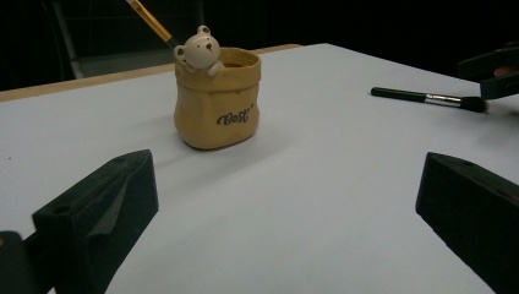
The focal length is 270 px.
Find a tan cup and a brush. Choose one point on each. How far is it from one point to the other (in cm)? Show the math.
Tan cup: pixel (217, 110), depth: about 23.0 cm
Brush: pixel (470, 103), depth: about 36.2 cm
Offset in the image plane: about 32.8 cm
Depth offset = 36.2 - 23.0 = 13.2 cm
Straight-line distance = sqrt(offset in the image plane^2 + depth offset^2) = sqrt(32.8^2 + 13.2^2) = 35.4 cm
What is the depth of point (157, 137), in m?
0.267
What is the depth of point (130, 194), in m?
0.076
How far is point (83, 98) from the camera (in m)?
0.329
